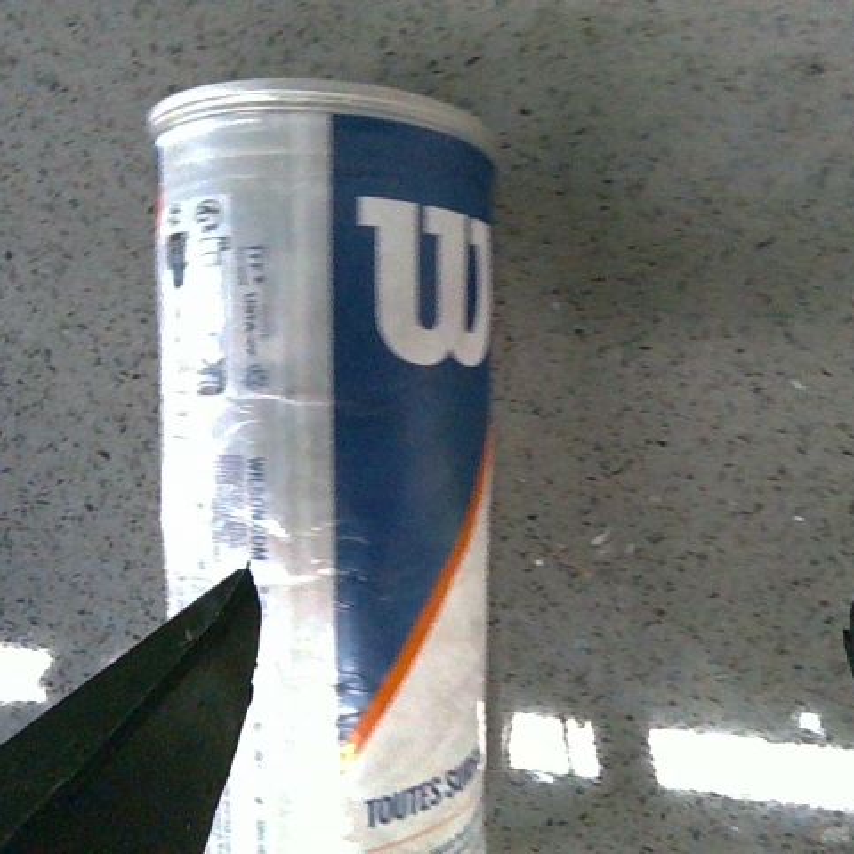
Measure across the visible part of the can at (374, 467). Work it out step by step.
Physical size ≈ 6.6 cm
Edges: (162, 467), (490, 467)
Apparent size = 490 - 162 = 328 px
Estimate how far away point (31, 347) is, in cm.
20.9
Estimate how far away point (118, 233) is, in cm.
20.2
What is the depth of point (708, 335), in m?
0.19
